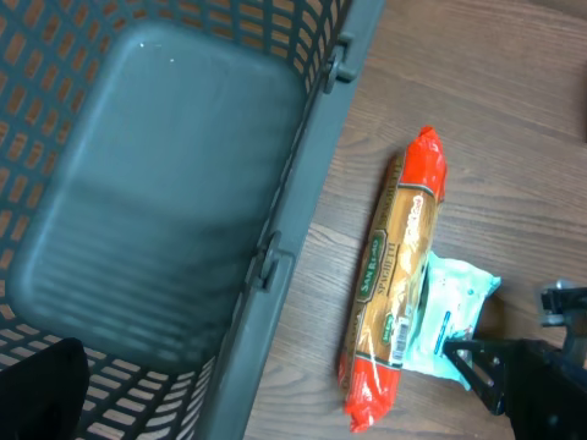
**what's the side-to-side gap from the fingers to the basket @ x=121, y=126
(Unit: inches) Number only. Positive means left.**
7

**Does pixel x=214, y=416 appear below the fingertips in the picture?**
yes

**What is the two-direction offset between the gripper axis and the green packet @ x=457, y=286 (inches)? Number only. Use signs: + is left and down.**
[-7, 7]

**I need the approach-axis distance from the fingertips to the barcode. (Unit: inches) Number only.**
9

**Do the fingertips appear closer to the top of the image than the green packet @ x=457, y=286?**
no

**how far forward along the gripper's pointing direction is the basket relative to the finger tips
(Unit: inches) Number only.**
15

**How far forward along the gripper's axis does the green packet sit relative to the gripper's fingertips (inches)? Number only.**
11

